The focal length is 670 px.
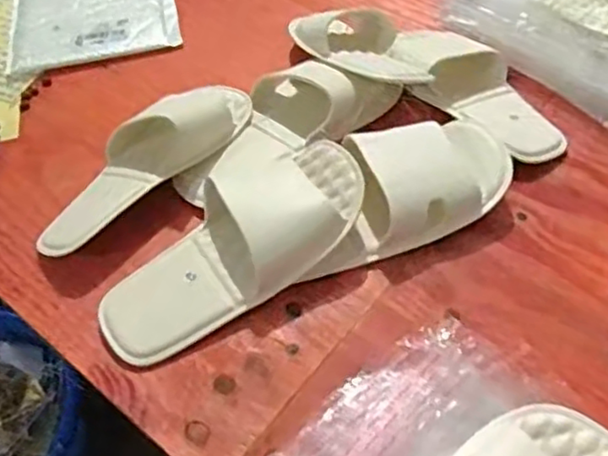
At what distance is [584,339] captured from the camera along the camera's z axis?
583 mm

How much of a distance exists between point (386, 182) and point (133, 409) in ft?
0.962

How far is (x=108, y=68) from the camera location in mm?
797

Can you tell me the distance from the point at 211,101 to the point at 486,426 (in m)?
0.419

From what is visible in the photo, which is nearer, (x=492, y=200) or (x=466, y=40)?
(x=492, y=200)

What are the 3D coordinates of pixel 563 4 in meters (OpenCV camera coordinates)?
(0.308, -0.268, 0.826)

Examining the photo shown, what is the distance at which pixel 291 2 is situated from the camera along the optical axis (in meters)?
0.906

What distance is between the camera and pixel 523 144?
696 mm

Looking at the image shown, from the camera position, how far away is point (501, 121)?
28.09 inches

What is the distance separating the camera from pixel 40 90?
78.8 cm

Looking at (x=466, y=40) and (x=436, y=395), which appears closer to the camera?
(x=436, y=395)

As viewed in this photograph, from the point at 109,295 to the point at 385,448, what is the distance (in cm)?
27.8

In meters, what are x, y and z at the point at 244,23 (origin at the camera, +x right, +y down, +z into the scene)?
(-0.079, -0.270, 0.872)

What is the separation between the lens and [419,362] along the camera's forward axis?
0.536 metres

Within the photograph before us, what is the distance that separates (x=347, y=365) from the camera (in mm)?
565

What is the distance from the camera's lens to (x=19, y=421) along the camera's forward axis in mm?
867

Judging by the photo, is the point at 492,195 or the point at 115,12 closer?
the point at 492,195

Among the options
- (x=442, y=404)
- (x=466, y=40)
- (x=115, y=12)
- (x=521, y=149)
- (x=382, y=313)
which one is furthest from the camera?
(x=115, y=12)

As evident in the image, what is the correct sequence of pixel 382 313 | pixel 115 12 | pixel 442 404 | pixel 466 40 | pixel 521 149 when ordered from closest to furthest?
pixel 442 404, pixel 382 313, pixel 521 149, pixel 466 40, pixel 115 12

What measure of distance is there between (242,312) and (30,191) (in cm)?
29.3

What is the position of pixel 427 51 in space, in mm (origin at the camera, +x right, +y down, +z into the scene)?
(138, -199, 767)

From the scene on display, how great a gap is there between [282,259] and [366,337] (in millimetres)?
96
